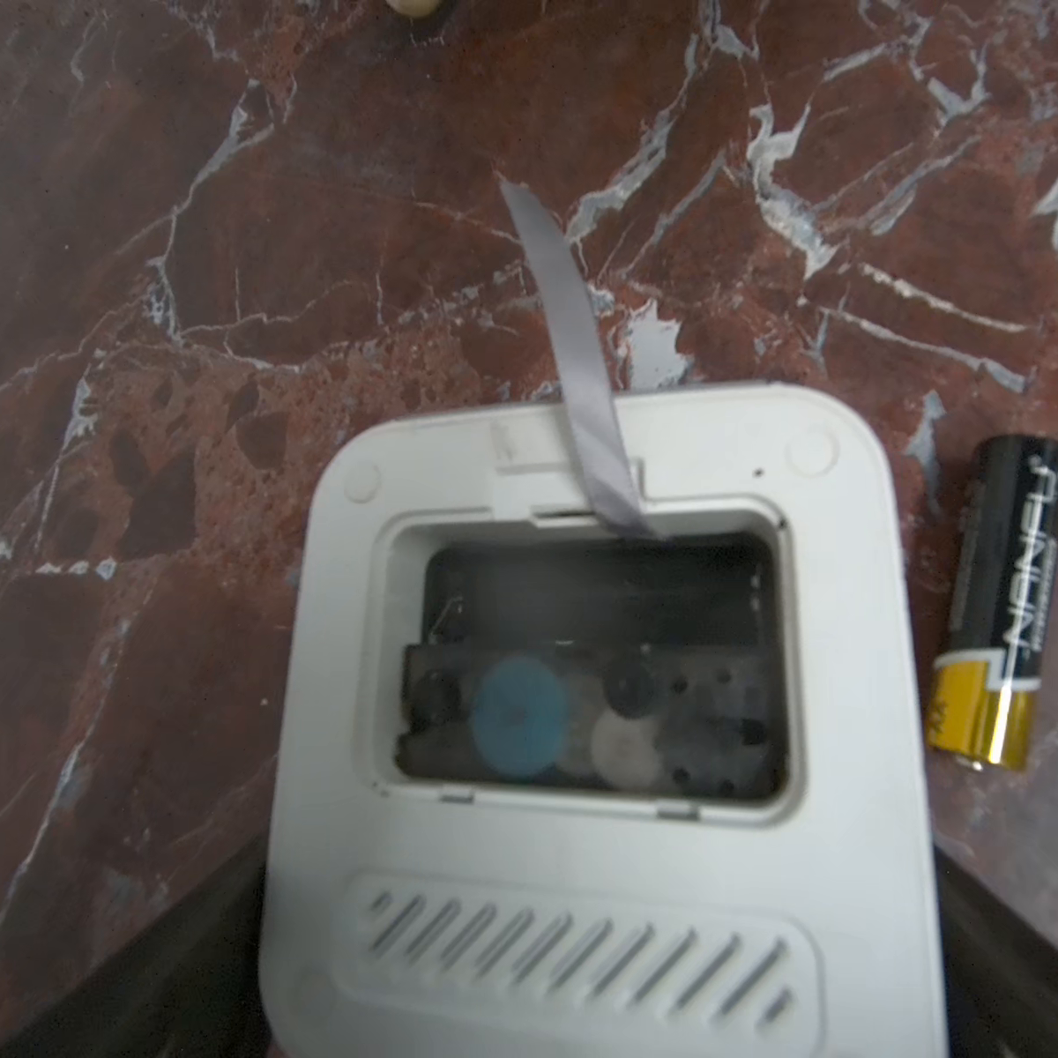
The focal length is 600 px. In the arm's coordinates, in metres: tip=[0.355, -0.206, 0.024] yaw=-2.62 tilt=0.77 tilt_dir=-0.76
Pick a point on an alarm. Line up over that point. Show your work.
Alarm: pixel (600, 879)
Going straight down, the gripper lands at: (582, 861)
Offset right in the picture ≈ 0.009 m
Offset up in the picture ≈ 0.004 m
Picture right, in the arm's axes = (cos(yaw), sin(yaw)) = (cos(-2.62), sin(-2.62)) = (-0.867, -0.498)
Picture up, in the arm's axes = (-sin(yaw), cos(yaw)) = (0.498, -0.867)
Move = offset right · picture right + offset up · picture up = 0.009 · (-0.867, -0.498) + 0.004 · (0.498, -0.867) = (-0.006, -0.008) m
Target = tip + move = (0.355, -0.206) + (-0.006, -0.008) = (0.349, -0.214) m
Length of the move = √((-0.006)² + (-0.008)²) = 0.010 m
Lined up before moving (within 0.02 m)? 0.010 < 0.02, so yes
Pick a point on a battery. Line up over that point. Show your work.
Battery: pixel (1008, 593)
Going straight down, the gripper lands at: (582, 861)
Offset right in the picture ≈ 0.067 m
Offset up in the picture ≈ 0.038 m
Picture right, in the arm's axes = (cos(yaw), sin(yaw)) = (cos(-2.62), sin(-2.62)) = (-0.867, -0.498)
Picture up, in the arm's axes = (-sin(yaw), cos(yaw)) = (0.498, -0.867)
Move = offset right · picture right + offset up · picture up = 0.067 · (-0.867, -0.498) + 0.038 · (0.498, -0.867) = (-0.039, -0.066) m
Target = tip + move = (0.355, -0.206) + (-0.039, -0.066) = (0.316, -0.272) m
Length of the move = √((-0.039)² + (-0.066)²) = 0.077 m
Lined up before moving (within 0.02 m)? 0.077 ≥ 0.02, so no
